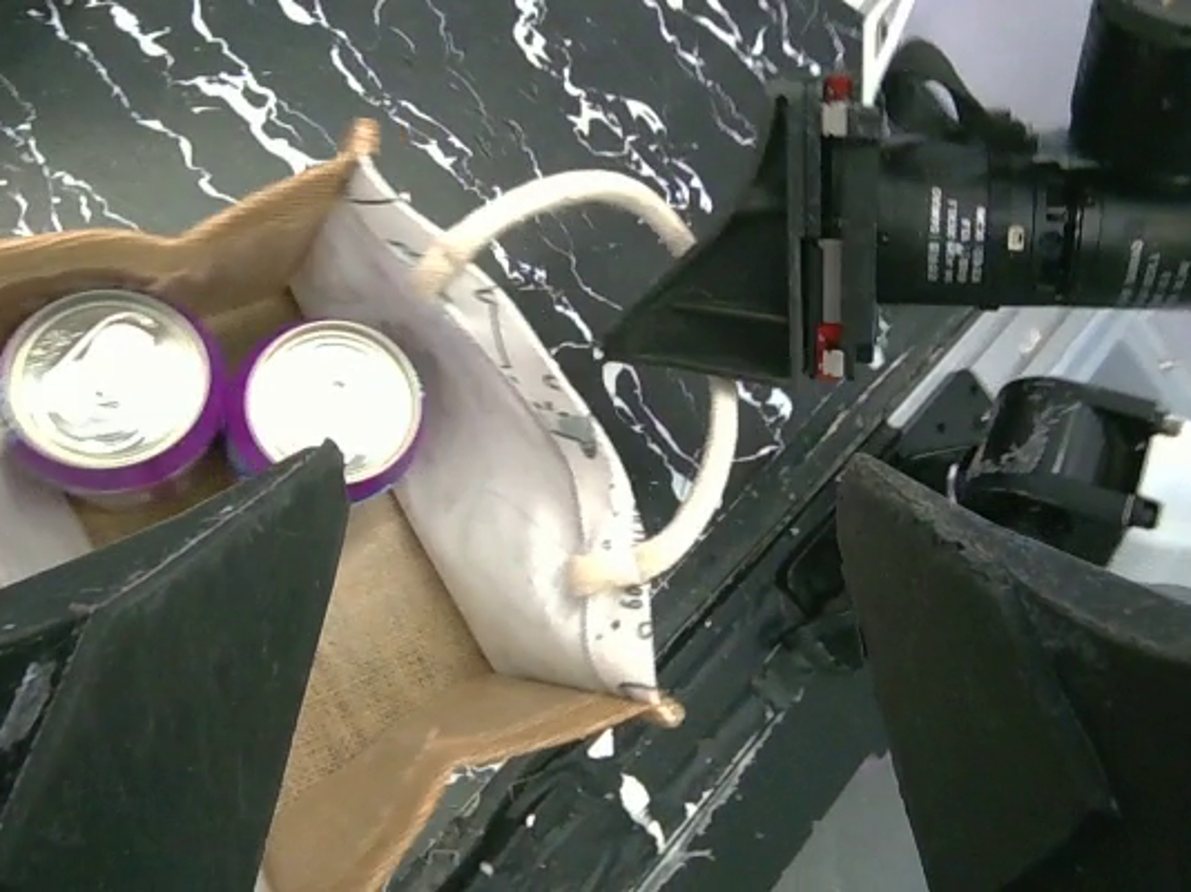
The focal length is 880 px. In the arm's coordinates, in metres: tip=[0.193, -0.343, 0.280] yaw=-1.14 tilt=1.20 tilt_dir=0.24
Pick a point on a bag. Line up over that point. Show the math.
Bag: at (487, 636)
Where the gripper would land: (328, 558)
Error right in the image: about 0.056 m
Error up in the image: about -0.030 m
Image right, in the arm's axes = (cos(yaw), sin(yaw)) = (cos(-1.14), sin(-1.14)) = (0.418, -0.909)
Image up, in the arm's axes = (-sin(yaw), cos(yaw)) = (0.909, 0.418)
Move = error right * image right + error up * image up = 0.056 * (0.418, -0.909) + (-0.030) * (0.909, 0.418) = (-0.004, -0.063) m
Target = tip + move = (0.193, -0.343) + (-0.004, -0.063) = (0.189, -0.406) m
Distance to move = sqrt((-0.004)^2 + (-0.063)^2) = 0.063 m
Already lined up (within 0.02 m)? 0.063 >= 0.02, so no
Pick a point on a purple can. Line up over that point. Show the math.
Purple can: at (333, 380)
Where the gripper would land: (328, 558)
Error right in the image: about -0.022 m
Error up in the image: about 0.050 m
Image right, in the arm's axes = (cos(yaw), sin(yaw)) = (cos(-1.14), sin(-1.14)) = (0.418, -0.909)
Image up, in the arm's axes = (-sin(yaw), cos(yaw)) = (0.909, 0.418)
Move = error right * image right + error up * image up = -0.022 * (0.418, -0.909) + 0.050 * (0.909, 0.418) = (0.036, 0.041) m
Target = tip + move = (0.193, -0.343) + (0.036, 0.041) = (0.229, -0.302) m
Distance to move = sqrt(0.036^2 + 0.041^2) = 0.055 m
Already lined up (within 0.02 m)? 0.055 >= 0.02, so no
